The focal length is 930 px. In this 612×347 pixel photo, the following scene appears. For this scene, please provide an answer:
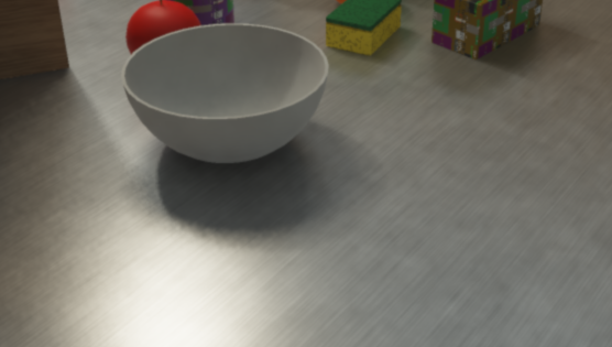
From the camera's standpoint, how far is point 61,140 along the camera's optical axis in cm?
91.4

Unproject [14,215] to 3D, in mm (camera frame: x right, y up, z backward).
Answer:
(-250, -36, -813)

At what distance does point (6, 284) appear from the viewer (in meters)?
0.737

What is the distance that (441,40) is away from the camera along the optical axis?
1.070 metres

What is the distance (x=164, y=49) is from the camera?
36.50 inches

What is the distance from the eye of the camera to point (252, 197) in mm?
830

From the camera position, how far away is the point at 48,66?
1.026m

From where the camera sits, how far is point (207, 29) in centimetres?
94.3

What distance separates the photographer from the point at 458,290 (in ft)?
2.369

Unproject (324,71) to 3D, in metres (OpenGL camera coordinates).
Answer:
(0.017, 0.096, -0.874)

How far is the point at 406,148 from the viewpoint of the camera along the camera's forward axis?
894 millimetres

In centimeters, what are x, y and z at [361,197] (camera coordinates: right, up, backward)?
(4.9, -2.1, -82.7)
